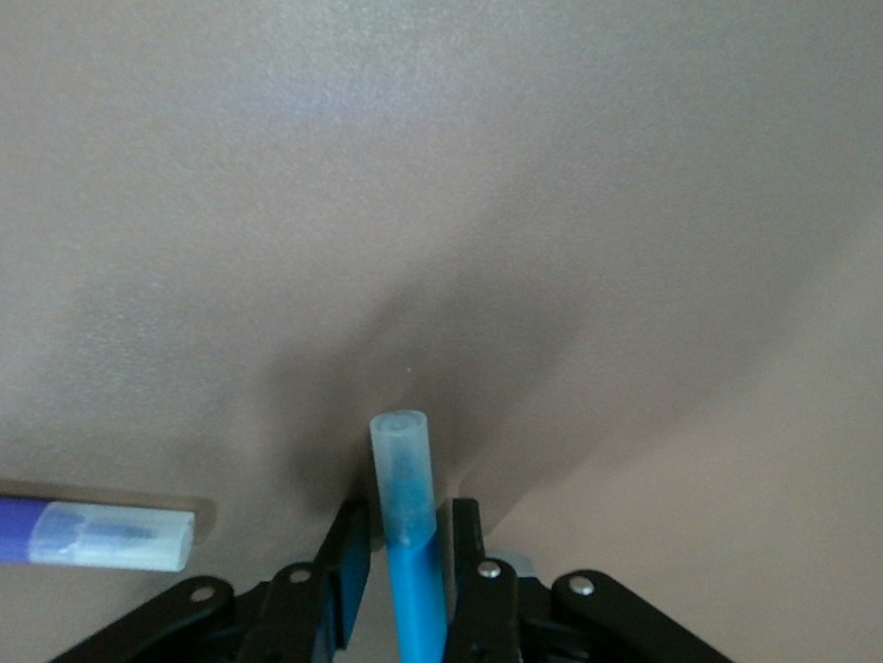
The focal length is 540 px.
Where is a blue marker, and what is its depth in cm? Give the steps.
Position in the image: (400, 434)
Opposite edges: (387, 539), (436, 535)
Size in pixels = sqrt((436 - 387)**2 + (539 - 535)**2) = 49 px
True size ~ 1.3 cm
Depth = focal length * true size / size in pixels = 540 * 1.3 / 49 = 14.3 cm
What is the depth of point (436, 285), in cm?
13.8
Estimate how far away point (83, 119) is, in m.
0.116
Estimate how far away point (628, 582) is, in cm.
17.5
